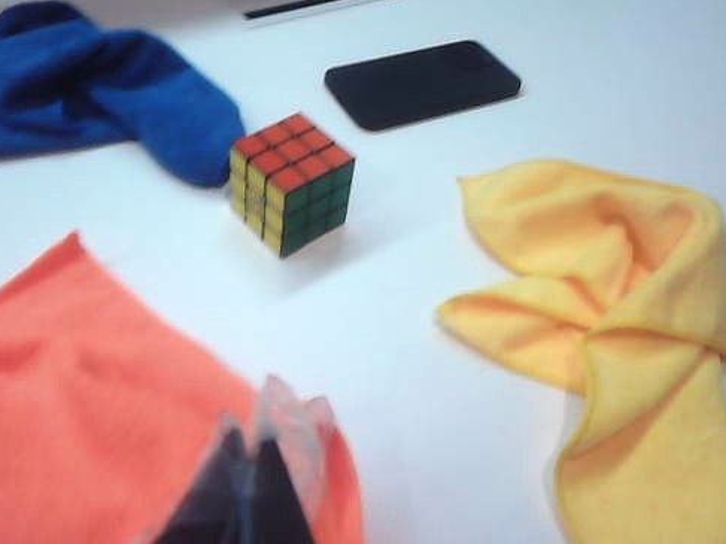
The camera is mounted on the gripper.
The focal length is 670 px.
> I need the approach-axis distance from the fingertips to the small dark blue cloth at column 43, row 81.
Approximately 39.2 cm
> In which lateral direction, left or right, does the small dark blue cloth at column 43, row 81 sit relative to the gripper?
Left
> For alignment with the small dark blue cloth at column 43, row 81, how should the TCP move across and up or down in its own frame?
Left: 18.6 cm / down: 8.8 cm
